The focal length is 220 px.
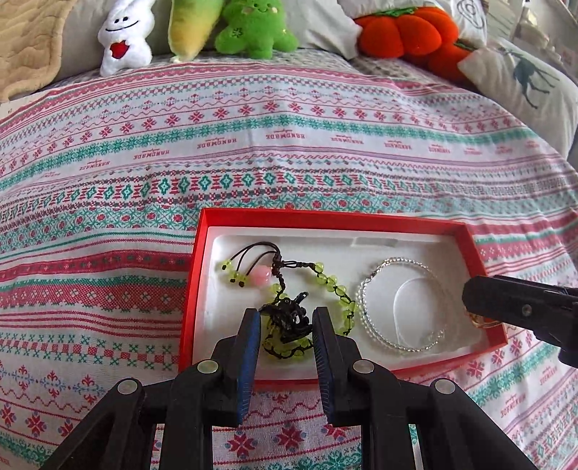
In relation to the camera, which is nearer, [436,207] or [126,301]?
[126,301]

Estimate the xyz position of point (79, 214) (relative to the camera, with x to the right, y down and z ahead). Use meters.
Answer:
(-0.181, -0.024, 0.169)

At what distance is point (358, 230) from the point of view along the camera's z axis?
164 mm

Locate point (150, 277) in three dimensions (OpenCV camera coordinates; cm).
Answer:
(-9.7, 2.5, 16.2)

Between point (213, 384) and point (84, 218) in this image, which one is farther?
point (84, 218)

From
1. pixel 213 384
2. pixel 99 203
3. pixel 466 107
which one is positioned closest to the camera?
pixel 213 384

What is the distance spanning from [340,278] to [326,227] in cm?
3.4

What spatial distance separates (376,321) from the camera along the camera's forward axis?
13.7cm

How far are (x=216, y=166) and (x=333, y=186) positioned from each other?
0.107 meters

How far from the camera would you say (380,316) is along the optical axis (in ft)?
0.458

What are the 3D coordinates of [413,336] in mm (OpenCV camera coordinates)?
(75, 57, 137)

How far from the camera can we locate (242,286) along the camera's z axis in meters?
0.145

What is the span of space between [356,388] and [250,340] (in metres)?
0.043

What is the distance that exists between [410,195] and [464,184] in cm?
11.0

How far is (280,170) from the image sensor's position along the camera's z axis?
0.226 m

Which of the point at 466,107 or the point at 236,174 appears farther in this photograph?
the point at 466,107

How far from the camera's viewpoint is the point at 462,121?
1.095 feet

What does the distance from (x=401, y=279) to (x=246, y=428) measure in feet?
0.440

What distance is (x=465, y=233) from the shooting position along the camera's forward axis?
0.546 ft

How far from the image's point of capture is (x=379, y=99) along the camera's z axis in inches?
12.29

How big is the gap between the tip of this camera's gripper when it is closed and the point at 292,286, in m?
0.017

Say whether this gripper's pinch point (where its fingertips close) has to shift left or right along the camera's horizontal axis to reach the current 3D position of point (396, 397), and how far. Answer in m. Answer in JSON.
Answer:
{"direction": "right", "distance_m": 0.031}

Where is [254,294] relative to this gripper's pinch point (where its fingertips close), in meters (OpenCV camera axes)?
(-0.019, -0.005, 0.012)

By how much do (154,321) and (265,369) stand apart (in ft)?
0.272

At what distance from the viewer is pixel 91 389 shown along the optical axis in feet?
0.345

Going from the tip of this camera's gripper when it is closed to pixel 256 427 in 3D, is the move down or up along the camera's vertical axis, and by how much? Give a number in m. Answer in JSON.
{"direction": "down", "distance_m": 0.075}

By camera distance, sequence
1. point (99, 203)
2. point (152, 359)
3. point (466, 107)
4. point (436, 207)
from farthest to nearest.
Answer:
point (466, 107) → point (436, 207) → point (99, 203) → point (152, 359)
